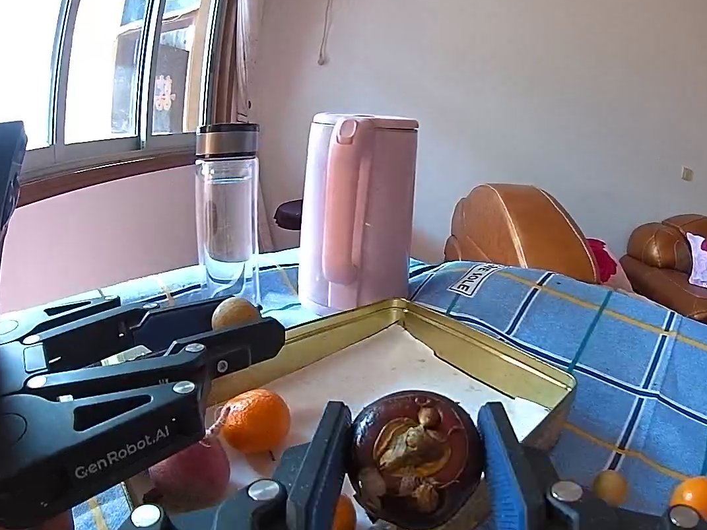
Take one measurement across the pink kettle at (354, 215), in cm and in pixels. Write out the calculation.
Actual span ≈ 12.8 cm
Edges: (301, 212), (412, 219)
Span in pixels = √((412 − 301)² + (219 − 212)²) = 111 px
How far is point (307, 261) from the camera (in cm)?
45.9
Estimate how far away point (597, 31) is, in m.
1.955
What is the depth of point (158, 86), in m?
1.479
